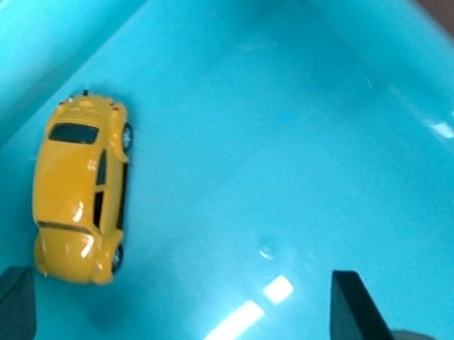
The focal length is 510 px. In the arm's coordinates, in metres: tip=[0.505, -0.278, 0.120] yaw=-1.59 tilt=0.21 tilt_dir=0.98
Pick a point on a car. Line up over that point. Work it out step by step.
Car: at (77, 190)
Going straight down, the gripper lands at: (238, 202)
Offset right in the picture ~ -0.079 m
Offset up in the picture ~ 0.012 m
Picture right, in the arm's axes = (cos(yaw), sin(yaw)) = (cos(-1.59), sin(-1.59)) = (-0.019, -1.000)
Picture up, in the arm's axes = (-sin(yaw), cos(yaw)) = (1.000, -0.019)
Move = offset right * picture right + offset up * picture up = -0.079 * (-0.019, -1.000) + 0.012 * (1.000, -0.019) = (0.014, 0.079) m
Target = tip + move = (0.505, -0.278) + (0.014, 0.079) = (0.519, -0.199) m
Distance to move = sqrt(0.014**2 + 0.079**2) = 0.080 m
Already lined up (within 0.02 m)? 0.080 >= 0.02, so no
